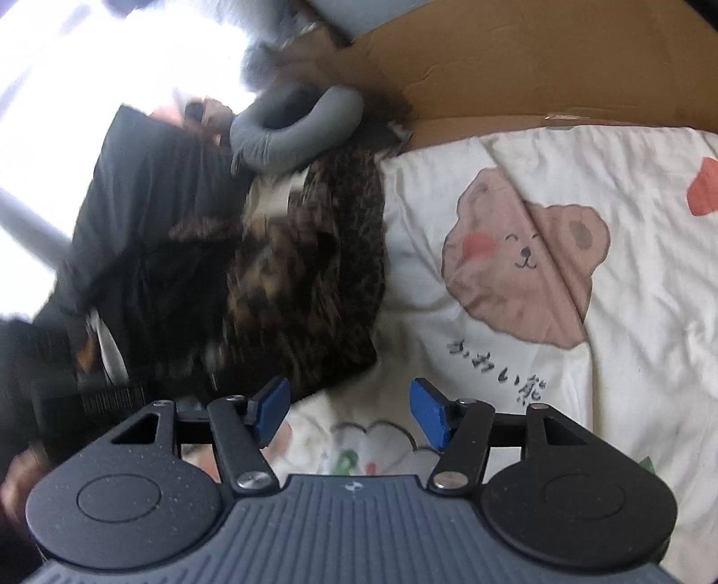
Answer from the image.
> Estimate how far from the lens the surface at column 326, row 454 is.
Roughly 31.6cm.
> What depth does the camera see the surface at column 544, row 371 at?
22.6cm, roughly.
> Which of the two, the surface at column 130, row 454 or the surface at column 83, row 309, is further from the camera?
The more distant is the surface at column 83, row 309.
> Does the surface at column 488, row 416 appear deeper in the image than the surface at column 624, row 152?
no
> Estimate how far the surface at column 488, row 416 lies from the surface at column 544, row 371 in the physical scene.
Estimated: 17.8cm.
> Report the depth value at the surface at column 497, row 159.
Close to 37.8cm.
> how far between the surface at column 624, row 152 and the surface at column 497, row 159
Somewhere around 17.1cm.
